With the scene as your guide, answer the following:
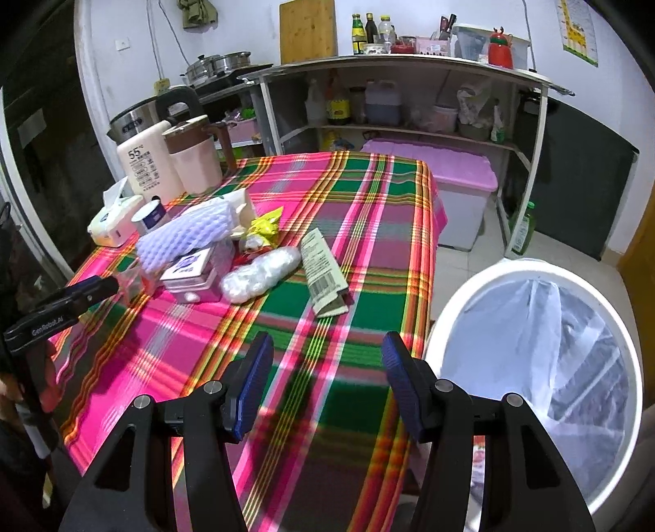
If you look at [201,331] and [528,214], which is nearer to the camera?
[201,331]

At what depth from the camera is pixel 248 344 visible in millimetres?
181

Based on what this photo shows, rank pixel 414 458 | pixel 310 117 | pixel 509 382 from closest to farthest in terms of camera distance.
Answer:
pixel 414 458 < pixel 509 382 < pixel 310 117

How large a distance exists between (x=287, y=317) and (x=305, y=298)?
22 mm

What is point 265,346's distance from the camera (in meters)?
0.105

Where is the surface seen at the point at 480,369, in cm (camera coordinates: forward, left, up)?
(21.7, -16.5, -10.0)

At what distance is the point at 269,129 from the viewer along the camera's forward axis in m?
0.892

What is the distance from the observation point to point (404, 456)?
113mm

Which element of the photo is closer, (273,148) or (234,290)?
(234,290)

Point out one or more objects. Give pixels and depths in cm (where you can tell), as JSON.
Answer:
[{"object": "small pink carton", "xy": [193, 276], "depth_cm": 19.2}, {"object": "flattened printed paper box", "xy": [324, 274], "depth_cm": 19.5}, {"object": "yellow wrapper", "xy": [266, 225], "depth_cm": 22.9}, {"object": "crumpled clear plastic wrap", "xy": [262, 272]}]

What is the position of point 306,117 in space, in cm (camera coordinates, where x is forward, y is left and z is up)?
(108.9, 9.6, 79.5)

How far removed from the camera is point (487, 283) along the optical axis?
0.589 feet

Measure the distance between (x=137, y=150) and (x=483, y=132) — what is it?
1.153m

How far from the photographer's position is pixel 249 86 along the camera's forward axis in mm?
740

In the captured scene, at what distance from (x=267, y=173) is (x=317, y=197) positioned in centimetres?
14.7

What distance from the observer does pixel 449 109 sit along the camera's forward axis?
78.2 cm

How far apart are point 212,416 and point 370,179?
33.8 centimetres

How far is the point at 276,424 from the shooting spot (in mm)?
136
